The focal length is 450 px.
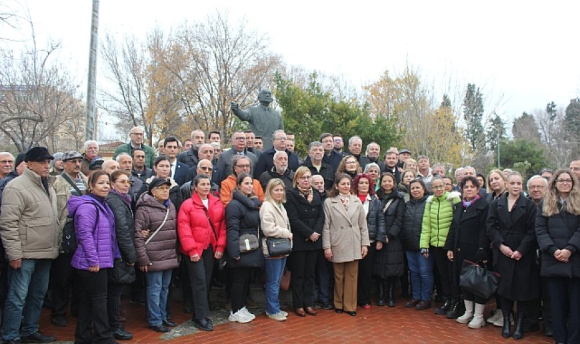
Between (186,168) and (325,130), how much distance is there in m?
7.77

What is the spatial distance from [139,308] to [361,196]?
3.75 metres

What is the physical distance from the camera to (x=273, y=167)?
24.4 ft

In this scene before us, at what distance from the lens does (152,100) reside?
27641mm

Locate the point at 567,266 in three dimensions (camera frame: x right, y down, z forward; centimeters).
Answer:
(321, 109, 519)

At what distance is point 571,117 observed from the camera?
132 feet

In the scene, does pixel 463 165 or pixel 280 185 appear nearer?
pixel 280 185

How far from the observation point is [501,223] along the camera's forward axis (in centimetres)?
589

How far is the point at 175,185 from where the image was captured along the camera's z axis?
20.7ft

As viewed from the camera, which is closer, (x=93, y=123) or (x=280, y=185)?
(x=280, y=185)

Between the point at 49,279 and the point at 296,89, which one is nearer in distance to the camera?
the point at 49,279

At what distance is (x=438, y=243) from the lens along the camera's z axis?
6559 millimetres

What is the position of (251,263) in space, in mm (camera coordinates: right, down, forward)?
(-512, 1224, 5996)

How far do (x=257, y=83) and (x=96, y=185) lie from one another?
82.4ft

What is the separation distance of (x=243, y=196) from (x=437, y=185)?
2.86 meters

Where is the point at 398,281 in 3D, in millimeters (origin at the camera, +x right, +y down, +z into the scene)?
(1888, 1911, 7828)

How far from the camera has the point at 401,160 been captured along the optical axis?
364 inches

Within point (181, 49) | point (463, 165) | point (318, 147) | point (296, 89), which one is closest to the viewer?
point (318, 147)

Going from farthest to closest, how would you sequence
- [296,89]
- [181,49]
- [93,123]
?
[181,49] > [296,89] > [93,123]

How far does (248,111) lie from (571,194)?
6.50 meters

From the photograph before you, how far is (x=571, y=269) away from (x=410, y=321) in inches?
84.9

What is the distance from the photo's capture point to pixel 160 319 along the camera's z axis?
573cm

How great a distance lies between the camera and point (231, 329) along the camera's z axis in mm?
5848
